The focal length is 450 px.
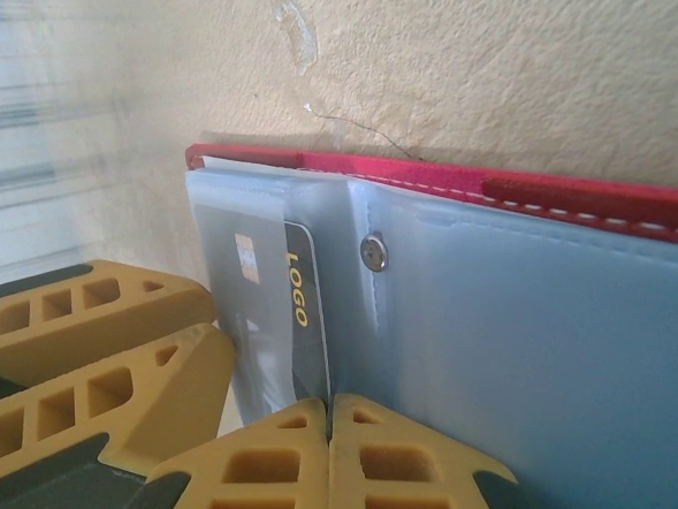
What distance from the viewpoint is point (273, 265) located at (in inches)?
3.81

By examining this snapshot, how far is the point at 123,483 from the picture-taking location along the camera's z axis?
9.1cm

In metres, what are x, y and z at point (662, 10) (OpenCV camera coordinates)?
(0.029, -0.022, 0.041)

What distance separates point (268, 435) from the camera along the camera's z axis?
0.242 feet

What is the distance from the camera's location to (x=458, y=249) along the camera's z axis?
64 millimetres

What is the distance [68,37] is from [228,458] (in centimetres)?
27.0

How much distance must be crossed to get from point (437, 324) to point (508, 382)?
0.013 metres

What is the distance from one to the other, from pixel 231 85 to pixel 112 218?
0.231m

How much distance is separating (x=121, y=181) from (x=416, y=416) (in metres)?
0.221

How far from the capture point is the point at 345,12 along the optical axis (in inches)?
2.87

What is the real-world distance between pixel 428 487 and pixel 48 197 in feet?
2.169

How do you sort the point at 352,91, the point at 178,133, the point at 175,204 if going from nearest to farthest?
the point at 352,91 → the point at 178,133 → the point at 175,204

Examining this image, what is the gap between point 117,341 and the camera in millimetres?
128

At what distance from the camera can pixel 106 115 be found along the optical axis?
22.9 cm

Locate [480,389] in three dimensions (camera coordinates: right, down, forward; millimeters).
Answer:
(21, 20, 68)

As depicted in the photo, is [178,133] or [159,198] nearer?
[178,133]

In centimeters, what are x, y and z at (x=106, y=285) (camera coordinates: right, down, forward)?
(-6.9, 0.9, 13.3)

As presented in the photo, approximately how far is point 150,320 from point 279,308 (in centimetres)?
5.2

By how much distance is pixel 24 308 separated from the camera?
0.126 metres

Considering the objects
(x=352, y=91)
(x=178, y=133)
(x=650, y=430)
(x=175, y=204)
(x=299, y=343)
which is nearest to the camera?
(x=650, y=430)

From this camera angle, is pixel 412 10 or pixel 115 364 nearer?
pixel 412 10

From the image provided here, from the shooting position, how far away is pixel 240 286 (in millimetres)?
114

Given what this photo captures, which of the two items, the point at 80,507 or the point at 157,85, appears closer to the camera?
the point at 80,507
